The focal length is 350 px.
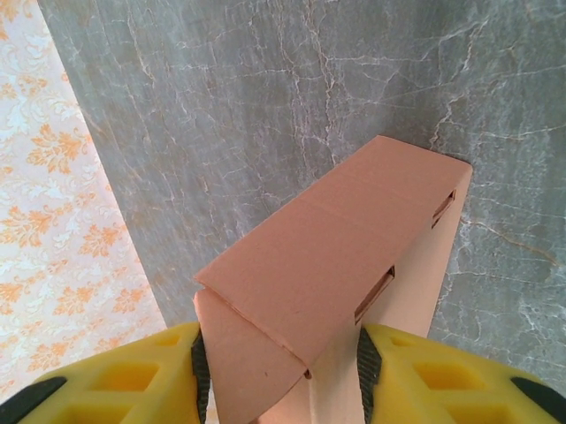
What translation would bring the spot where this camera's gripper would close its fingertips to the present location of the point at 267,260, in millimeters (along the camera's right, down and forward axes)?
(-6, -21, 1)

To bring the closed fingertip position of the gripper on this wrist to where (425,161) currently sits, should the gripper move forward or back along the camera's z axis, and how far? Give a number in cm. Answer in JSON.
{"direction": "forward", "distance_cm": 3.7}

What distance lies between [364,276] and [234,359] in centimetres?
3.8

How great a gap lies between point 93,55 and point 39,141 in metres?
0.134

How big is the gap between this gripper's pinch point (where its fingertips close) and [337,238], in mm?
31

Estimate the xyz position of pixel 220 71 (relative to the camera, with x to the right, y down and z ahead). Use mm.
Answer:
(-37, -77, 193)

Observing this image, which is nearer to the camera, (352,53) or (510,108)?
(510,108)

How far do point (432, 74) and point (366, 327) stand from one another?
0.300ft

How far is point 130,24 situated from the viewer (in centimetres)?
22.5

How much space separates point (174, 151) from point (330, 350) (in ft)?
0.770

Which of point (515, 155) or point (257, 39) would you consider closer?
point (515, 155)

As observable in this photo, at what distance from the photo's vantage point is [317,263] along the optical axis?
93 mm

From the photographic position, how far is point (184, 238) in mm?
358

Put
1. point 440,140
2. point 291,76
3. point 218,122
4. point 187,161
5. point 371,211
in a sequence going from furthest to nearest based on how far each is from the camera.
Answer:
point 187,161 > point 218,122 > point 291,76 > point 440,140 > point 371,211

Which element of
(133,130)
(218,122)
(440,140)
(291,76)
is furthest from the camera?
(133,130)

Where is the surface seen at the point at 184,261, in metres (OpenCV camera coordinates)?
(-0.117, 0.060, 0.395)

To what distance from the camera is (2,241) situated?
14.57 inches

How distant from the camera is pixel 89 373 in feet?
0.212

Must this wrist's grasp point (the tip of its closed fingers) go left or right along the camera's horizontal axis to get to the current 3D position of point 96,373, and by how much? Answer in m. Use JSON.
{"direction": "left", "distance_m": 0.036}

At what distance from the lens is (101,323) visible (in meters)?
0.535

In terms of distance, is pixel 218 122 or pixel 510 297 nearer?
pixel 510 297

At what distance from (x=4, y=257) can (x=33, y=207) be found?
6.4 cm

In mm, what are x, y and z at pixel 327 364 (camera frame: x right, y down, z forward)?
(9, 35, 78)

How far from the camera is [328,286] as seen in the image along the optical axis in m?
0.087

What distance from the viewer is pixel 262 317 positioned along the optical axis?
0.081m

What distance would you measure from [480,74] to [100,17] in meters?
0.255

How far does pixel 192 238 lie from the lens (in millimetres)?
343
